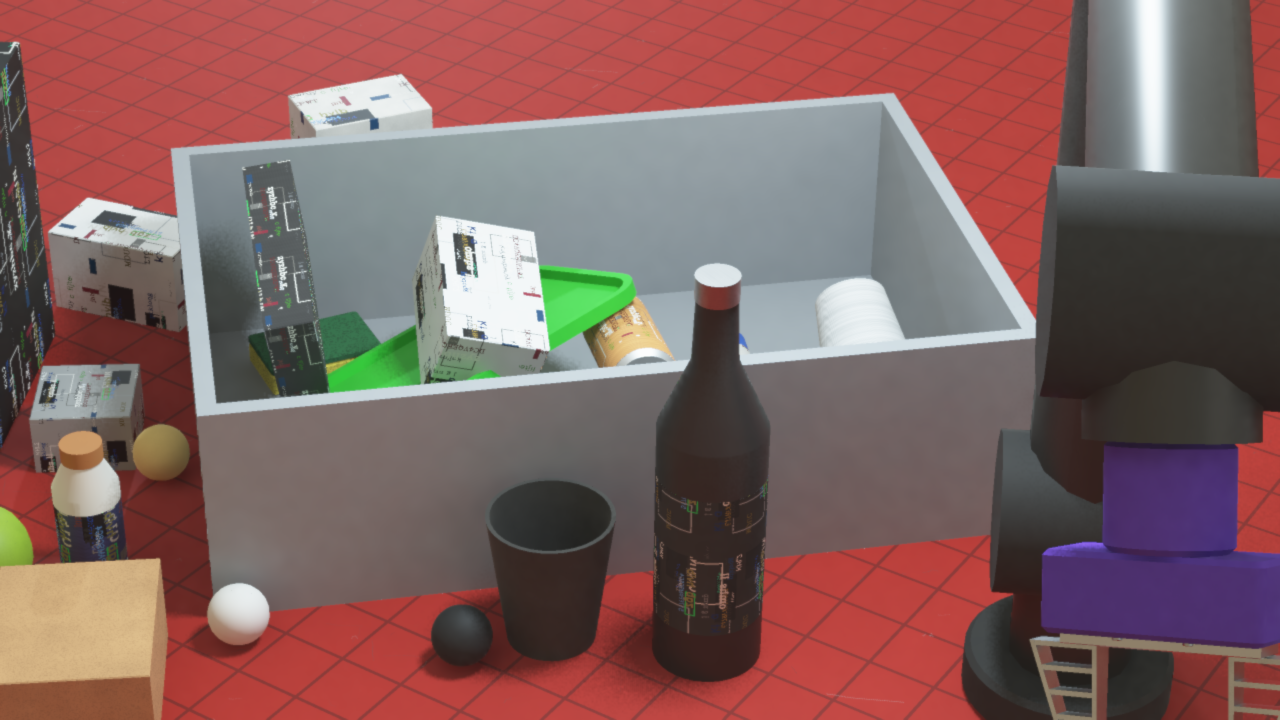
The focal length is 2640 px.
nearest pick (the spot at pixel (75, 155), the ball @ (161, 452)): ball @ (161, 452)
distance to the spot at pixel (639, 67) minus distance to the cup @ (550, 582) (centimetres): 86
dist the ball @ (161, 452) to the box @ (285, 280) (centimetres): 16
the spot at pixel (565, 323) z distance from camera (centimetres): 197
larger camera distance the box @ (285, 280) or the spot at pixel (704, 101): spot at pixel (704, 101)
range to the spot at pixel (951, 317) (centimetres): 206
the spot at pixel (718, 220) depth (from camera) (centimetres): 223
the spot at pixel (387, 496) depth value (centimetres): 185
